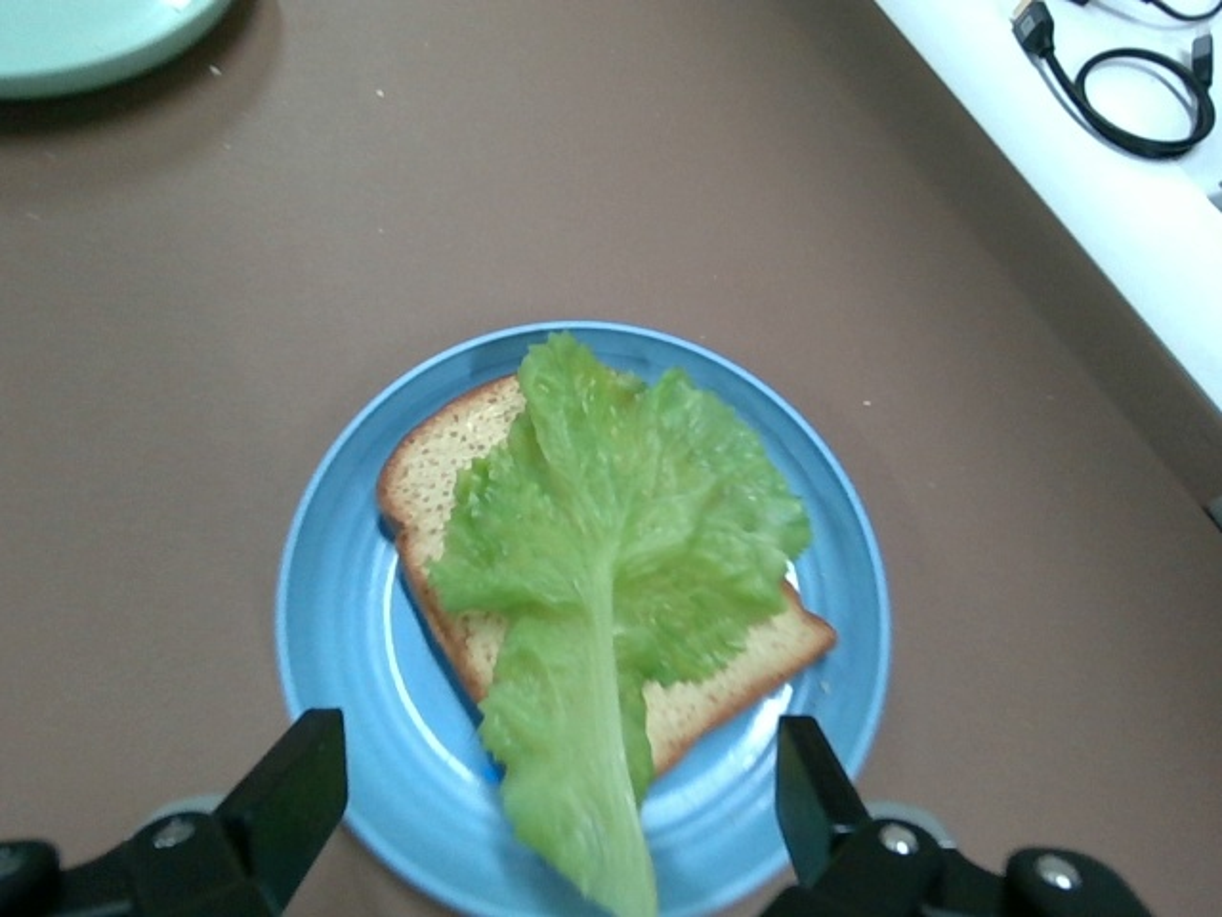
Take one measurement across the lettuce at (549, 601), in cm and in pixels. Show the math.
Physical span ≈ 9.0 cm
Edges: (442, 557), (714, 669)
Apparent span = √((714 − 442)² + (669 − 557)²) = 294 px
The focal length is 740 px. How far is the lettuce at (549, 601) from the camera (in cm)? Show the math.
Depth = focal length × physical span ÷ apparent span = 740 × 9.0 ÷ 294 = 22.7 cm
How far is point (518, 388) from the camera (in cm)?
25.8
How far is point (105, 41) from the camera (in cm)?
30.2
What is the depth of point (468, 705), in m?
0.234
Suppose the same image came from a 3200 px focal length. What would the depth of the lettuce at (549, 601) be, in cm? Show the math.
Depth = focal length × physical span ÷ apparent span = 3200 × 9.0 ÷ 294 = 98.0 cm
